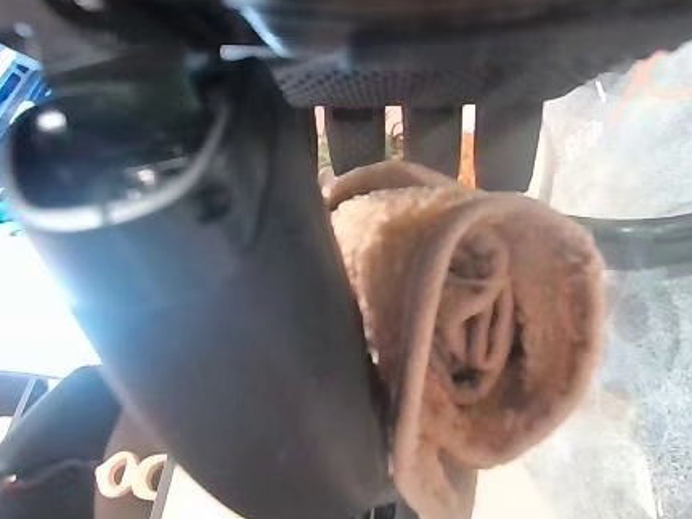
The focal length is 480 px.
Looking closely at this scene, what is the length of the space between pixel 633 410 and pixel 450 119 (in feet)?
2.625

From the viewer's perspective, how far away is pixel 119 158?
5.4 centimetres

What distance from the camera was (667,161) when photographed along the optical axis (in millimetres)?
757

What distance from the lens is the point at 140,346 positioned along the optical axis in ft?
0.207

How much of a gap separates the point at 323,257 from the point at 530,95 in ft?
0.127

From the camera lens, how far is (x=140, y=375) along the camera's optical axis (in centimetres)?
6.6

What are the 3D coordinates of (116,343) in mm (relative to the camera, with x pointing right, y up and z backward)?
(-28, -10, -63)

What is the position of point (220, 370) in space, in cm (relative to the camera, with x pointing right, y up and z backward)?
(-1.7, -1.5, -6.7)

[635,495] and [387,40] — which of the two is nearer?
[387,40]

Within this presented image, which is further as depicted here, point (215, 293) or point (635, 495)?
point (635, 495)

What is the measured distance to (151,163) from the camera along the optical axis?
53 millimetres

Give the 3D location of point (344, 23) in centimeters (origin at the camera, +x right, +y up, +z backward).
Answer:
(0.0, 2.5, -5.0)

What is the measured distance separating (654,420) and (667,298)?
0.182 meters

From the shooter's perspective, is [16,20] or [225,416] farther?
[225,416]

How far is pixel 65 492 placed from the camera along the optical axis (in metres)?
0.135

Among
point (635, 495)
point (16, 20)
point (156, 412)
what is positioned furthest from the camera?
point (635, 495)

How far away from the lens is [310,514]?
0.289 ft

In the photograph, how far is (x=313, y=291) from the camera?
68 millimetres

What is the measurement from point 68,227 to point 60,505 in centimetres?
11.4

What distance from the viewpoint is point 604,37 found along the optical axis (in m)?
0.050

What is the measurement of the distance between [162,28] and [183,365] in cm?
4.1

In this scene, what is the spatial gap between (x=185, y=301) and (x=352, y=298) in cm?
2.7

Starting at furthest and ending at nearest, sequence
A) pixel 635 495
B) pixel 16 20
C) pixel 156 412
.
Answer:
pixel 635 495 > pixel 156 412 > pixel 16 20
